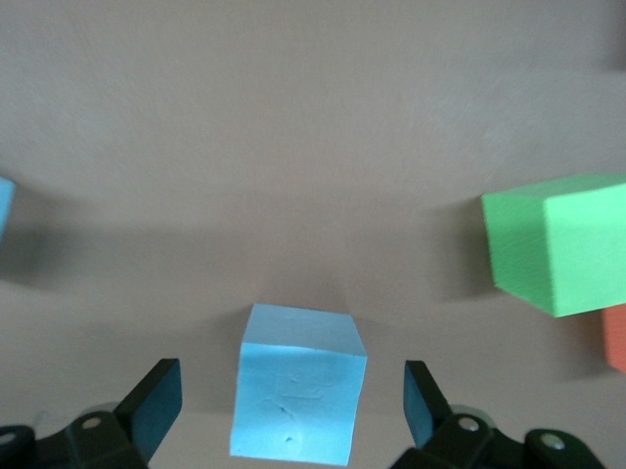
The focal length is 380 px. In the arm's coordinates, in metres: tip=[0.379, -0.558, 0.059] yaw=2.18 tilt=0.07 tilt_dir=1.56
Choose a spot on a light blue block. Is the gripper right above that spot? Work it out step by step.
Light blue block: at (303, 359)
Spot straight below the gripper: (292, 373)
Gap right in the picture ≈ 0.005 m
Gap up in the picture ≈ 0.007 m
Picture right, in the arm's axes = (cos(yaw), sin(yaw)) = (cos(2.18), sin(2.18)) = (-0.572, 0.820)
Picture up, in the arm's axes = (-sin(yaw), cos(yaw)) = (-0.820, -0.572)
Move = gap right × picture right + gap up × picture up = 0.005 × (-0.572, 0.820) + 0.007 × (-0.820, -0.572) = (-0.009, 0.000) m
Goal = tip + move = (0.379, -0.558) + (-0.009, 0.000) = (0.370, -0.558) m
Length of the move = √((-0.009)² + 0.000²) = 0.009 m
Lined up (within 0.02 m)? 0.009 < 0.02, so yes
